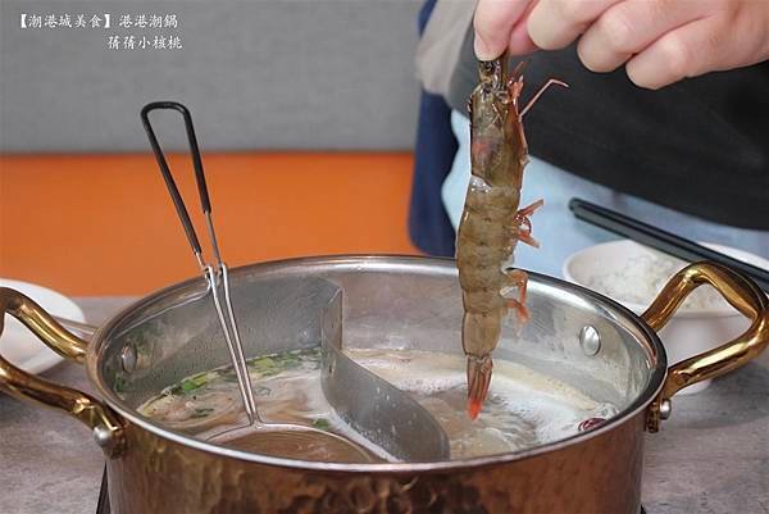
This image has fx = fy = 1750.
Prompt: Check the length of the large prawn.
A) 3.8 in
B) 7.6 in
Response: B) 7.6 in

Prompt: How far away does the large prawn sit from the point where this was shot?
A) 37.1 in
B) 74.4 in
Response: A) 37.1 in

